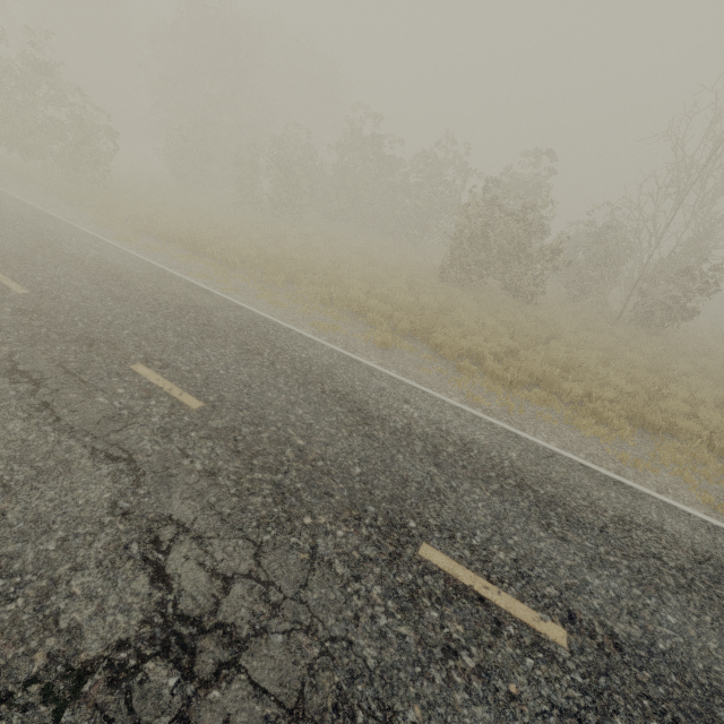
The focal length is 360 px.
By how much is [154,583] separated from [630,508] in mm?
6232

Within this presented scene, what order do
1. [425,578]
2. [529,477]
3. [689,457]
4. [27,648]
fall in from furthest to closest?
[689,457], [529,477], [425,578], [27,648]

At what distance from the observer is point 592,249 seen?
18938mm

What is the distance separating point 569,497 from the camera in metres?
5.29

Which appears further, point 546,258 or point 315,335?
point 546,258

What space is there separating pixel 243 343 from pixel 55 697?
551 centimetres

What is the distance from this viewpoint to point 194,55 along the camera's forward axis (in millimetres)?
27375

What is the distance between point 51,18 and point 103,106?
8.77 meters

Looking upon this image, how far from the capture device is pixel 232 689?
2588 mm

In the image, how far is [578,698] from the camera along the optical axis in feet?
9.78

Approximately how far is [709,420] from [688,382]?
254 cm

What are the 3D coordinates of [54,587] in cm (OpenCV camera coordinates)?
(-247, 181, 291)

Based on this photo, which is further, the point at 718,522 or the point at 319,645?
the point at 718,522

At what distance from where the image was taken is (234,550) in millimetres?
3457

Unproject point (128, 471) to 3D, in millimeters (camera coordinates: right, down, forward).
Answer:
(-2566, 1199, 3977)

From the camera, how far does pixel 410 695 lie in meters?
2.76

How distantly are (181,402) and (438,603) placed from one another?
4.10 m

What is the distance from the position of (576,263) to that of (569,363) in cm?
1479

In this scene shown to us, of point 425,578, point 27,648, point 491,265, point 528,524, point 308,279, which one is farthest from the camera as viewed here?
point 491,265

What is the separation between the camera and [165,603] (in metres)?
2.96

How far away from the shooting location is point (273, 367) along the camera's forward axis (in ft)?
21.8

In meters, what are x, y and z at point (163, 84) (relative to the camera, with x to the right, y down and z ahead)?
(-13.93, -19.49, 25.41)

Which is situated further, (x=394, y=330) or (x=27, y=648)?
(x=394, y=330)
